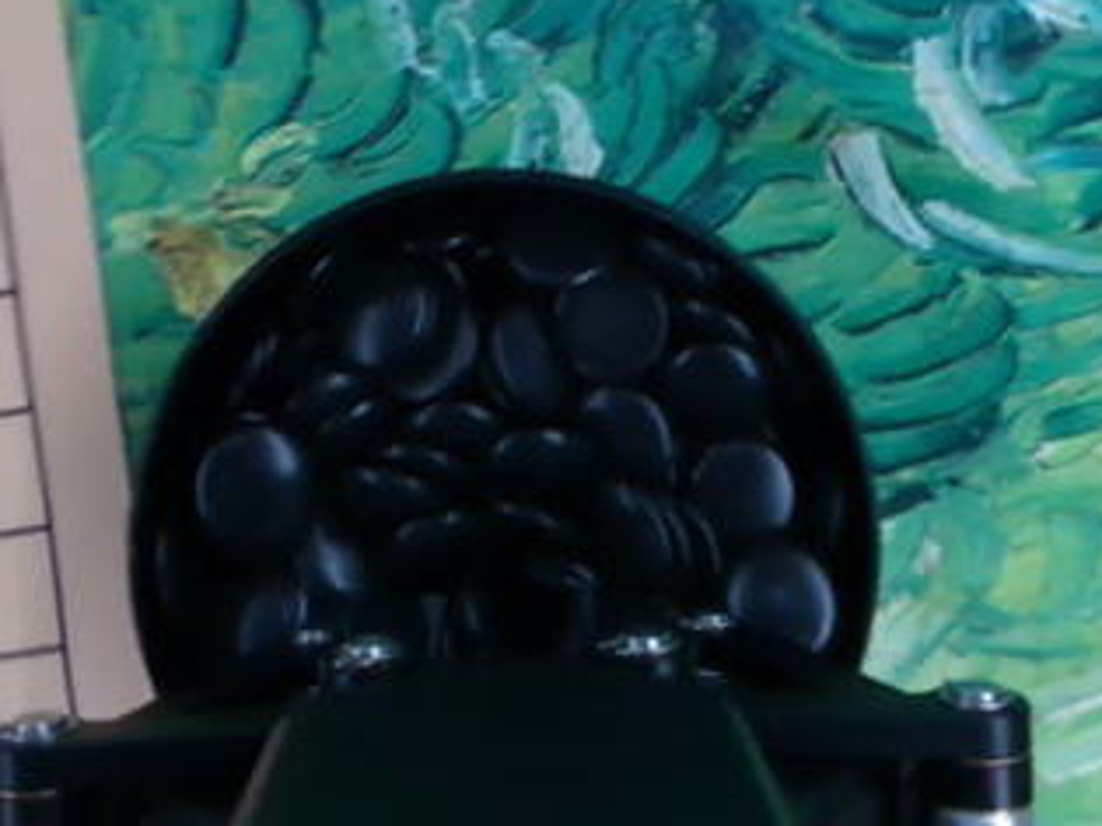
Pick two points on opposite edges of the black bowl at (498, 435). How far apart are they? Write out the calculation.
Actual size ≈ 12.3 cm
Edge pixels: (152, 441), (848, 409)
Size in the image = √((848 − 152)² + (441 − 409)²) = 697 px
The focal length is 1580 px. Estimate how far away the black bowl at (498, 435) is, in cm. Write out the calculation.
Depth = focal length × actual size ÷ size in the image = 1580 × 12.3 ÷ 697 = 27.9 cm
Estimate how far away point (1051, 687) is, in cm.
31.8
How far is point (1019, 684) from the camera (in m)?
0.318
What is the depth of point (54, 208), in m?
0.323
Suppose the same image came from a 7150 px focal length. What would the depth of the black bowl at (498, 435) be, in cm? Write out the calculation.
Depth = focal length × actual size ÷ size in the image = 7150 × 12.3 ÷ 697 = 126.2 cm
